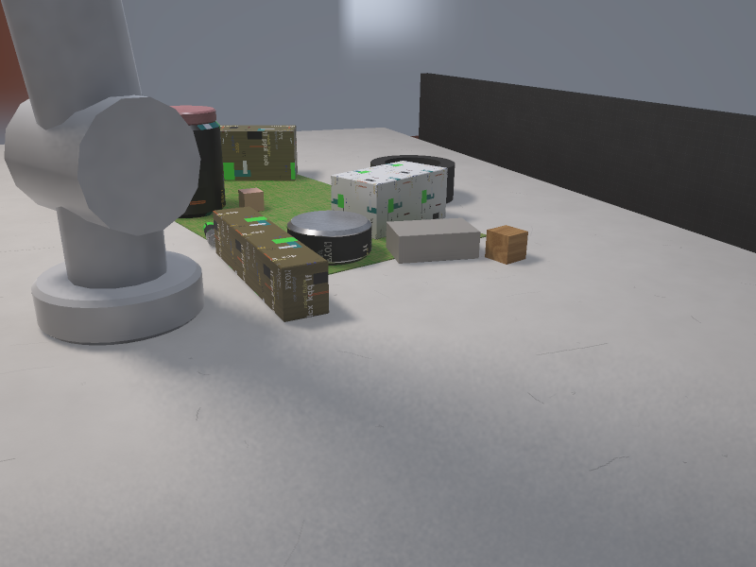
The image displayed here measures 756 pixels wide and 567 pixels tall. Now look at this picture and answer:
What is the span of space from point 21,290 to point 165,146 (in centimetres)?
21.9

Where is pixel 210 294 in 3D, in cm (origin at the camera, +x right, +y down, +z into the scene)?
(-14.5, 0.9, 56.9)

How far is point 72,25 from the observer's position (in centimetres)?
41.5

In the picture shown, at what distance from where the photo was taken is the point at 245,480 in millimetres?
334

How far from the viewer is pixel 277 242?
556 mm

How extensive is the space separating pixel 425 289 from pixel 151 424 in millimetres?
278

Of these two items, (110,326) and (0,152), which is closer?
(110,326)

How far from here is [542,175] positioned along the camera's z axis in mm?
1180

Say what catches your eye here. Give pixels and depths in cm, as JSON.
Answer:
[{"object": "box", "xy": [391, 194], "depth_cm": 71.8}]

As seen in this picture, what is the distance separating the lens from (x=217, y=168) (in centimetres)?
79.6

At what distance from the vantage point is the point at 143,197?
0.460m

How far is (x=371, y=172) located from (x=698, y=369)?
0.423 meters

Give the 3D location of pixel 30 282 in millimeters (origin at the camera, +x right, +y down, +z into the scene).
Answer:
(-313, -1, 592)

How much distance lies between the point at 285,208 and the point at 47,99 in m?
0.422

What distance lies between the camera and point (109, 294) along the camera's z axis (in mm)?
474

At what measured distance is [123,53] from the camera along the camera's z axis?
1.459ft

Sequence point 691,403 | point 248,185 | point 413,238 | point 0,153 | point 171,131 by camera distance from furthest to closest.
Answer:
point 0,153 → point 248,185 → point 413,238 → point 171,131 → point 691,403

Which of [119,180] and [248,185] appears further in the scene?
[248,185]
